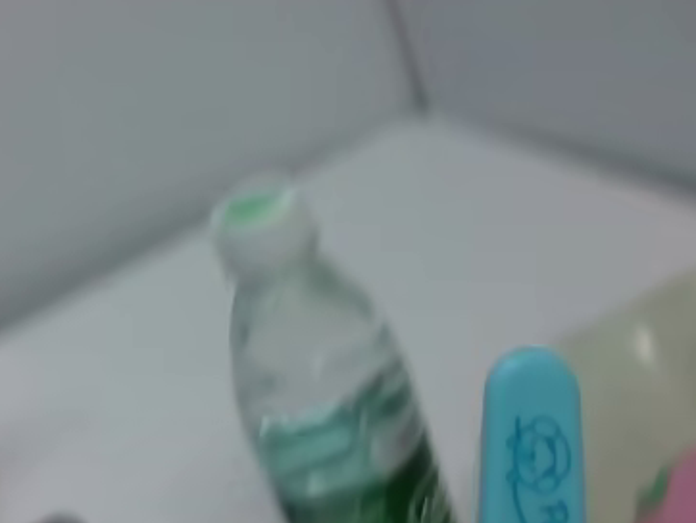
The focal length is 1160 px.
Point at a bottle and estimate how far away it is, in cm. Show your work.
Pixel: (345, 472)
Endpoints: (257, 461), (414, 393)
Apparent size = sqrt((414 - 257)^2 + (461 - 393)^2) = 171 px
Physical size: about 5.9 cm
Depth = focal length * physical size / apparent size = 1160 * 5.9 / 171 = 40.0 cm
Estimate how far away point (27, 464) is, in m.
0.635
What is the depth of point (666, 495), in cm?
37.6
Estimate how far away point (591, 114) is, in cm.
69.5
